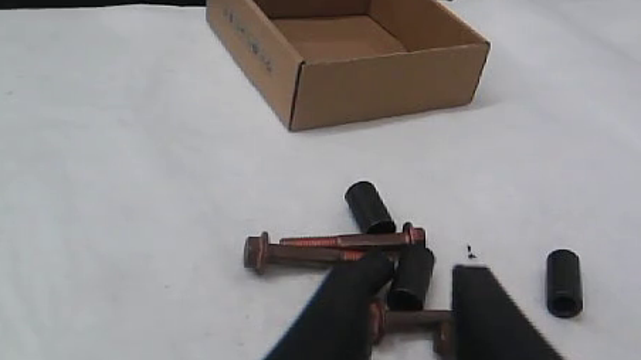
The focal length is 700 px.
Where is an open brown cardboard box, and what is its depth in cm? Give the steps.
Pixel: (390, 81)
Endpoints: (223, 44), (490, 49)
Span in pixels = √((490 − 223)² + (49 − 44)²) = 267 px
Actual span ≈ 18.5 cm
Depth = focal length × actual span ÷ span in pixels = 700 × 18.5 ÷ 267 = 48.5 cm
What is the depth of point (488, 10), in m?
0.665
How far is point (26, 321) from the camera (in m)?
0.282
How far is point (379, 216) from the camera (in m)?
0.363
